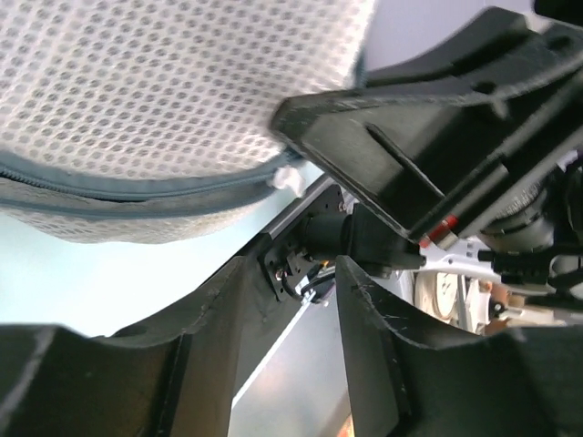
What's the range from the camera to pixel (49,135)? 9.4 centimetres
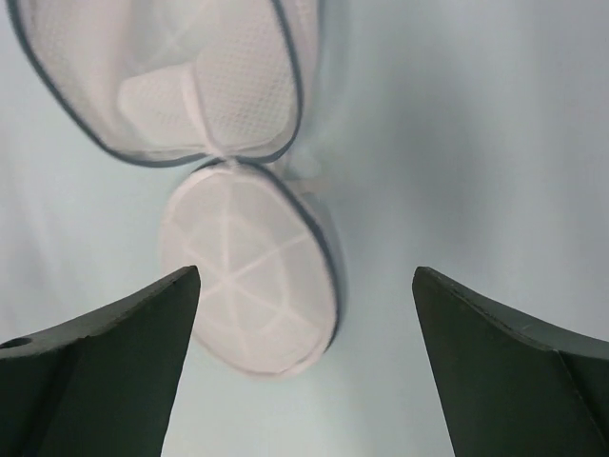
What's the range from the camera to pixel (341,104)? 22.6 centimetres
